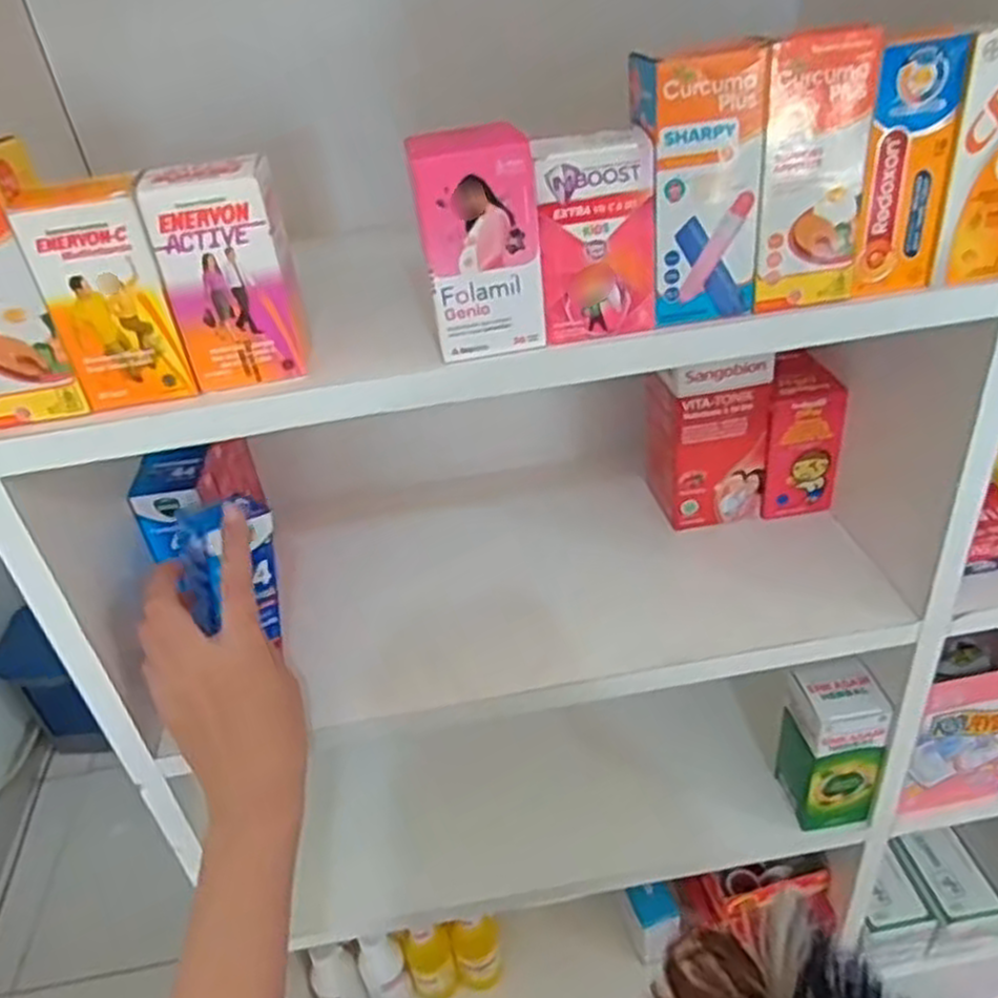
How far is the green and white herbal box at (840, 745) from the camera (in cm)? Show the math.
Endpoints: (846, 659), (820, 829)
Real span ≈ 12.8 cm
Span in pixels = √((846 − 820)² + (829 − 659)²) = 172 px
Focal length ≈ 800 px
Distance = focal length × real span / span in pixels = 800 × 12.8 / 172 = 59.5 cm
